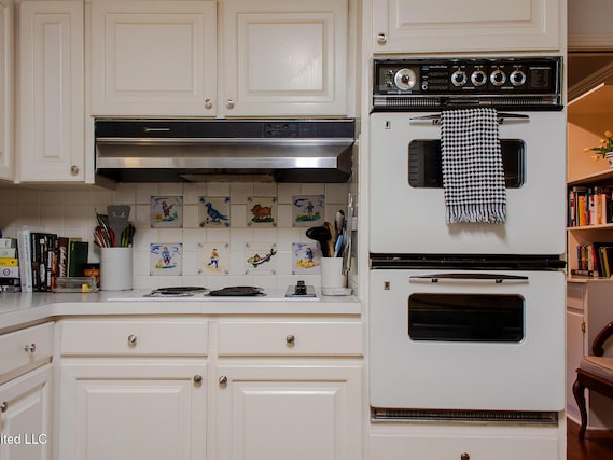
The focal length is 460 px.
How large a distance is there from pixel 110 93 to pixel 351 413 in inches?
60.1

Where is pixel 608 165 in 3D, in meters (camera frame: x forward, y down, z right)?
(3.13, -0.43, 2.02)

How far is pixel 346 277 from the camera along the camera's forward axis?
1.95 meters

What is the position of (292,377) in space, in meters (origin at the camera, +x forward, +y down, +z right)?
(1.59, 0.51, -0.05)

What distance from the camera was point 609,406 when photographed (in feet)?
8.90

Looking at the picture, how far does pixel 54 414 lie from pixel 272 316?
0.81m

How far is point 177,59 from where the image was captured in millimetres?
1833

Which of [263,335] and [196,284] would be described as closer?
[263,335]

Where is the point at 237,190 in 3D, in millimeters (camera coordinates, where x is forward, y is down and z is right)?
(2148, -186, -323)

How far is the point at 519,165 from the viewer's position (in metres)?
1.58

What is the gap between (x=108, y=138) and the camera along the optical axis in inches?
72.2

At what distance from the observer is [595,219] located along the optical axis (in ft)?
10.6

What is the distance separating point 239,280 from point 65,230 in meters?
0.85

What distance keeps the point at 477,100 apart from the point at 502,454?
120cm

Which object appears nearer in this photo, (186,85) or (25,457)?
(25,457)

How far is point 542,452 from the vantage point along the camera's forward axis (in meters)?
1.56

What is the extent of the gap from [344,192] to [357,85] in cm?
51

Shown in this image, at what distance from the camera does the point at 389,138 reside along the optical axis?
1576 mm

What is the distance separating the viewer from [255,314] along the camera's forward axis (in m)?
1.60

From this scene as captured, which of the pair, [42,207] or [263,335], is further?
[42,207]

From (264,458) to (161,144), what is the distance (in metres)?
1.24
